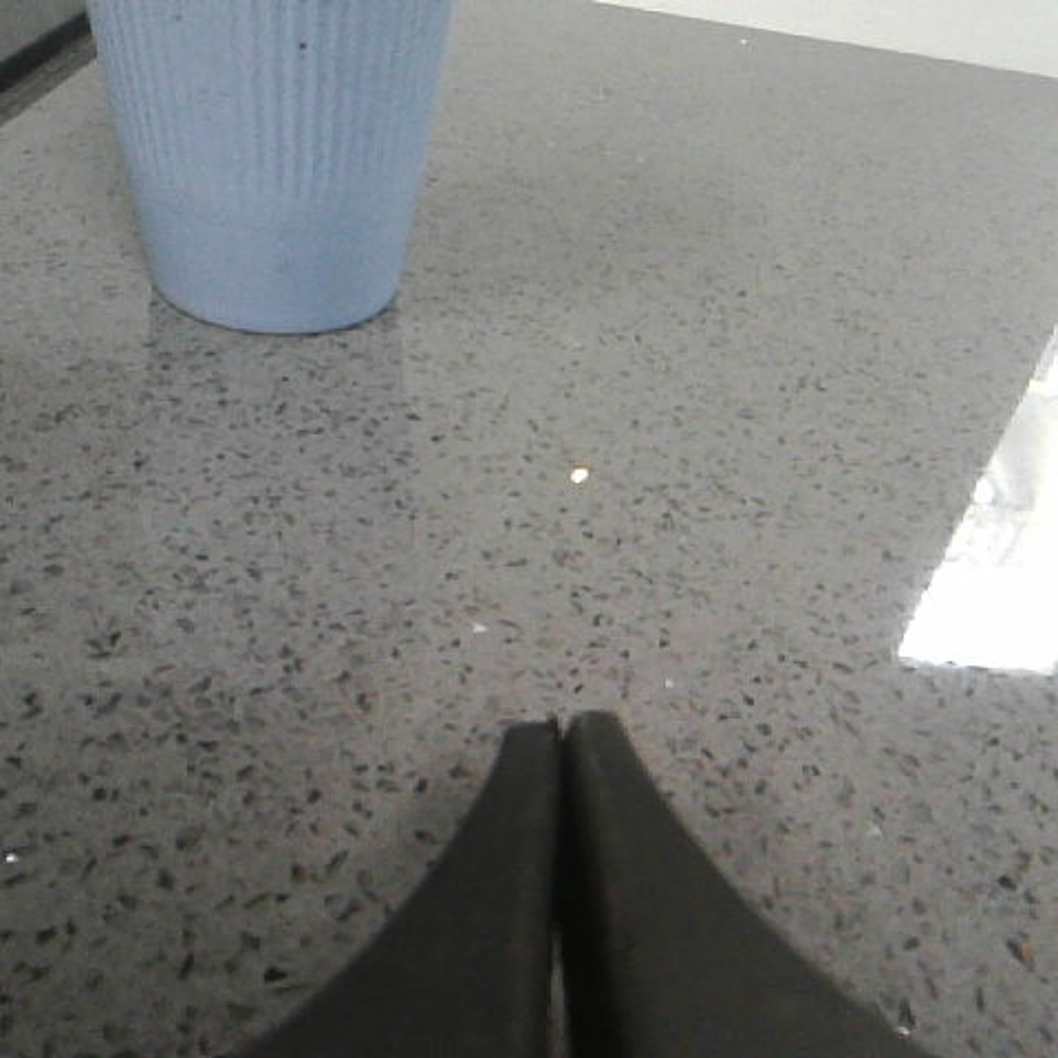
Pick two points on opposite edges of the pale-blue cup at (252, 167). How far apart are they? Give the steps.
Physical size ~ 5.9 cm
Opposite edges: (126, 167), (422, 167)
Size in pixels = 422 - 126 = 296 px
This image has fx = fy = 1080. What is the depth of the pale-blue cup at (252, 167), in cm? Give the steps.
Distance = focal length * physical size / size in pixels = 1080 * 5.9 / 296 = 21.5 cm
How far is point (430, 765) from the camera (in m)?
0.151
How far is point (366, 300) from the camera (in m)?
0.242
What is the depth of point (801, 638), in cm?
18.4
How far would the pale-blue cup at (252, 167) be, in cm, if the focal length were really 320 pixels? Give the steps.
Distance = focal length * physical size / size in pixels = 320 * 5.9 / 296 = 6.4 cm
